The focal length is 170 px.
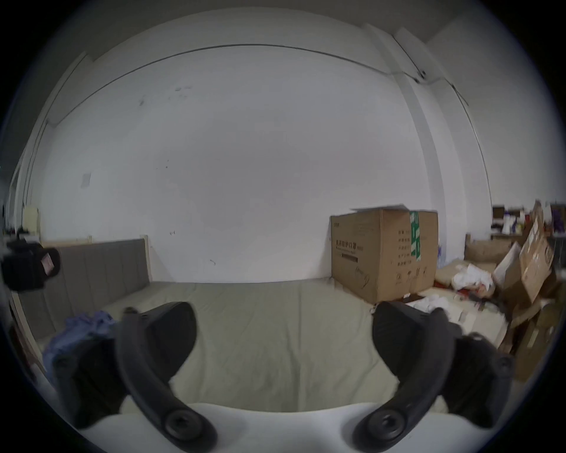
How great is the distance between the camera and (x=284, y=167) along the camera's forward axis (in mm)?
1275

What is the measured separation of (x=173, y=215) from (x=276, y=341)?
3.839ft

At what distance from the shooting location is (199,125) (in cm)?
117.5

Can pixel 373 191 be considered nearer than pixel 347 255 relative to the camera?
No

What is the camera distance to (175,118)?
3.734ft

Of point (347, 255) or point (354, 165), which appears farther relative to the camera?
point (354, 165)

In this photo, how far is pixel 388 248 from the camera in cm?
71.4

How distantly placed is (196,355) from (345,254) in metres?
1.002

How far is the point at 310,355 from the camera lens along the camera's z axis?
0.422 meters

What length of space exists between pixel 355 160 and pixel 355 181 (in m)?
0.203

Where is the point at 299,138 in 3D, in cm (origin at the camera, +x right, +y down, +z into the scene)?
(13.7, -75.3, 129.4)

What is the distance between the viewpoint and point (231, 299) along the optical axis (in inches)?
34.72

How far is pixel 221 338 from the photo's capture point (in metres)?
0.508

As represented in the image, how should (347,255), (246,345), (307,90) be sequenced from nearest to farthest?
(246,345) → (347,255) → (307,90)

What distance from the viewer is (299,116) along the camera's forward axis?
4.254 feet

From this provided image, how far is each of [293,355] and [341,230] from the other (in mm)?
887

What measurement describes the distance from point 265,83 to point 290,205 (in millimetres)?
1268

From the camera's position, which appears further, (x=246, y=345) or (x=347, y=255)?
(x=347, y=255)

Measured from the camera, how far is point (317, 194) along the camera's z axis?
4.300 feet

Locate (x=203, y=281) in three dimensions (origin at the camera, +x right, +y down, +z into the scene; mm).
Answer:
(-619, 426, 1170)

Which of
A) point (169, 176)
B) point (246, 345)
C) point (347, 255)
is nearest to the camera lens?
point (246, 345)

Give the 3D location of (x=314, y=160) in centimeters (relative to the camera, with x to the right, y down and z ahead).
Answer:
(26.4, -55.1, 131.1)

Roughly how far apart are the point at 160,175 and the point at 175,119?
57.0cm
